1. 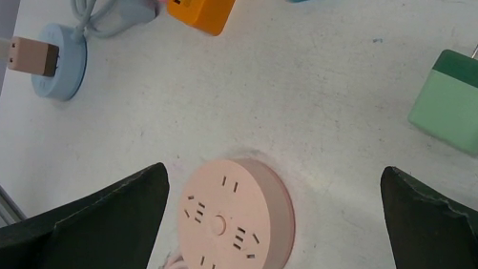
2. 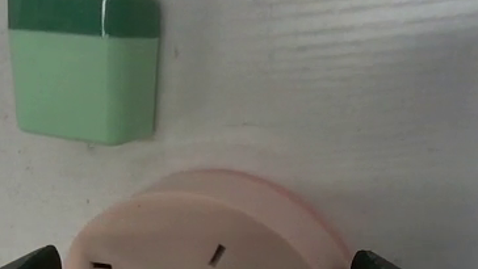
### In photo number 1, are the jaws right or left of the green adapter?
left

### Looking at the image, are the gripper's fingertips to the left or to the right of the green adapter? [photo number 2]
right

